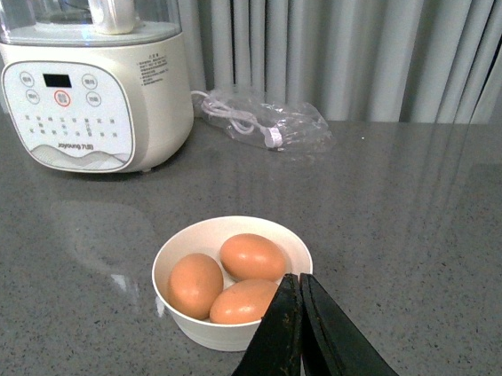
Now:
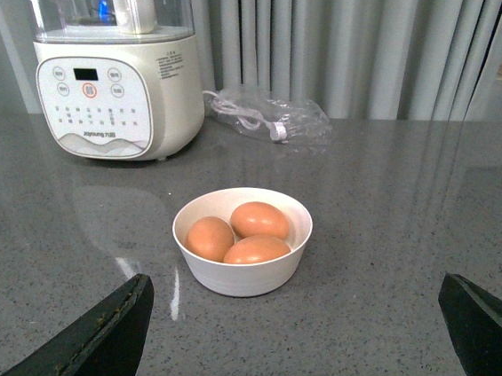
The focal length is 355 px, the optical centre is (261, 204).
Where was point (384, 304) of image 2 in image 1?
[393, 359]
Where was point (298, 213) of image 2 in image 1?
[295, 246]
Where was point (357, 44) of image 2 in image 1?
[358, 41]
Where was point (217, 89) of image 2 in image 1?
[207, 88]
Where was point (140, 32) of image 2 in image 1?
[119, 32]
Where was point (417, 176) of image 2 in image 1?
[423, 191]
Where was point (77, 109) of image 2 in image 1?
[50, 119]
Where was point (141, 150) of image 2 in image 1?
[123, 163]
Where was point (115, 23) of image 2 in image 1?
[90, 21]
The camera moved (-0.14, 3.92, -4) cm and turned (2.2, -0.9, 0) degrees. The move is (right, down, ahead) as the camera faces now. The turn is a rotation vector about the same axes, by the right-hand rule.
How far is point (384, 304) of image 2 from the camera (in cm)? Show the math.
Same point in image 1: (393, 359)
Lens distortion: small
Without the rotation = (393, 359) rotated by (-2.2, 0.9, 0) degrees = (402, 377)
Shift in y = 377 - 304 = 73 px
Pixels from centre = 377 - 204 = 173 px
Depth = (focal length · move down - pixels from centre · move ahead) / shift = (355 · 3.92 - 173 · (-4)) / 73 = (1391.6 - (-692)) / 73 = 2083.6 / 73 = 28.5 cm
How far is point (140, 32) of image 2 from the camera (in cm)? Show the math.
Same point in image 1: (119, 32)
Lens distortion: small
Without the rotation = (119, 32) rotated by (-2.2, 0.9, 0) degrees = (128, 50)
Shift in y = 50 - 32 = 18 px
Pixels from centre = 50 - 204 = -154 px
Depth = (focal length · move down - pixels from centre · move ahead) / shift = (355 · 3.92 - (-154) · (-4)) / 18 = (1391.6 - 616) / 18 = 775.6 / 18 = 43.1 cm
